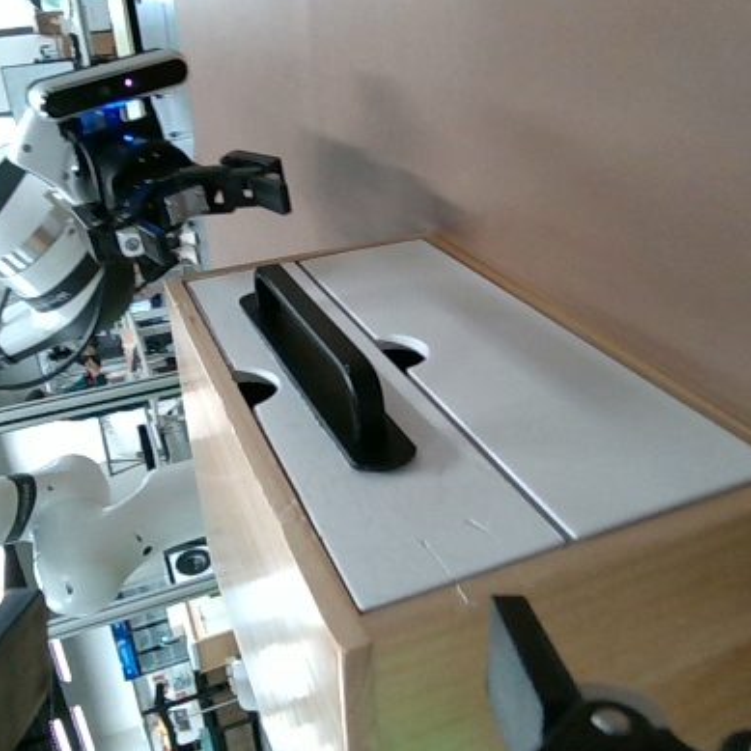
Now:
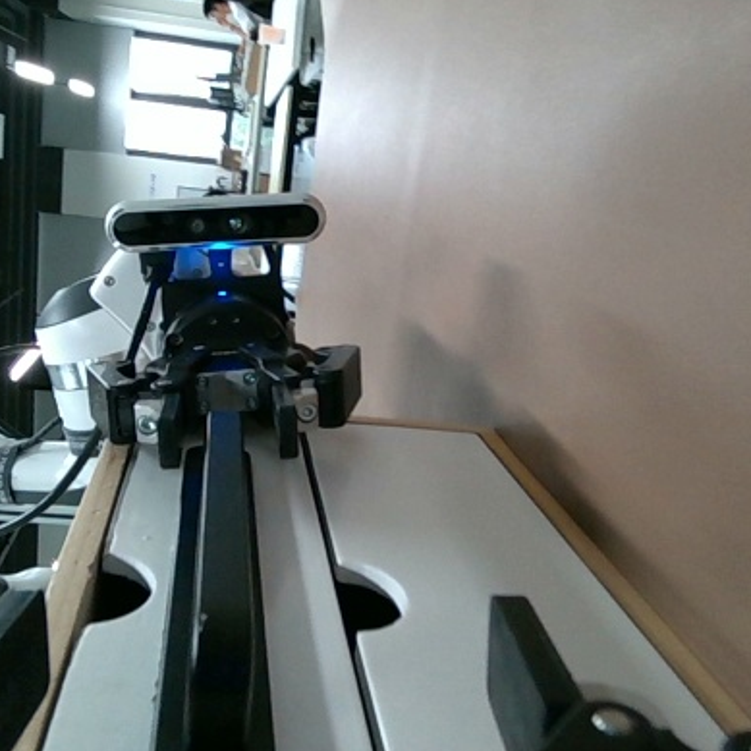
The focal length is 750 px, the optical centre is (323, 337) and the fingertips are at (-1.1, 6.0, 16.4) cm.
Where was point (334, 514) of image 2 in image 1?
[356, 312]
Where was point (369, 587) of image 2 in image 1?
[399, 348]
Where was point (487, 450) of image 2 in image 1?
[433, 248]
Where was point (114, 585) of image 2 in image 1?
[246, 388]
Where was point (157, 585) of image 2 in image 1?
[278, 378]
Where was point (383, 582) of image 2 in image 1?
[406, 342]
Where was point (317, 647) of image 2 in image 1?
[388, 380]
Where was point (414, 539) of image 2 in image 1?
[414, 312]
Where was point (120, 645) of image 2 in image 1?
[281, 409]
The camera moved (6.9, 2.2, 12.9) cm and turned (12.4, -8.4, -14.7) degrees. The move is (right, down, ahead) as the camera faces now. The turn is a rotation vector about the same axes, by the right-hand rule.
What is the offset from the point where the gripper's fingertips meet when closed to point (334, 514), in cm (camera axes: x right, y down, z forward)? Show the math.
Match in image 1: (356, 312)
Lens distortion: small
Corrected for the turn = (356, 312) rotated by (-12.4, 8.4, 14.7) degrees = (453, 499)
Parallax in x = 453 − 334 = 119 px
Pixels from centre = 453 − 323 = 130 px
Depth = (focal length × move right − pixels from centre × move ahead) / parallax = (750 × 6.9 − 130 × 12.9) / 119 = (5175 − 1677) / 119 = 3498 / 119 = 29.4 cm
Right of the camera = (x − centre x) × depth / focal length = (334 − 323) × 29.4 / 750 = 0.4 cm
Down from the camera = (y − centre y) × depth / focal length = (514 − 337) × 29.4 / 750 = 6.9 cm
Offset = (right, down, depth) − fingertips = (0.4, 6.9, 29.4) − (-1.1, 6.0, 16.4) = (1.5, 0.9, 13.0) cm
If I closed now, would that point be between the fingertips? no
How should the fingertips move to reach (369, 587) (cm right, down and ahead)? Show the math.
Match in image 1: (399, 348)
Lens distortion: small
Corrected for the turn = (399, 348) rotated by (-12.4, 8.4, 14.7) degrees = (489, 549)
Parallax in x = 489 − 369 = 120 px
Pixels from centre = 489 − 323 = 166 px
Depth = (focal length × move right − pixels from centre × move ahead) / parallax = (750 × 6.9 − 166 × 12.9) / 120 = (5175 − 2141.4) / 120 = 3033.6 / 120 = 25.3 cm
Right of the camera = (x − centre x) × depth / focal length = (369 − 323) × 25.3 / 750 = 1.6 cm
Down from the camera = (y − centre y) × depth / focal length = (587 − 337) × 25.3 / 750 = 8.4 cm
Offset = (right, down, depth) − fingertips = (1.6, 8.4, 25.3) − (-1.1, 6.0, 16.4) = (2.7, 2.4, 8.9) cm
If I closed now, would that point be between the fingertips? no
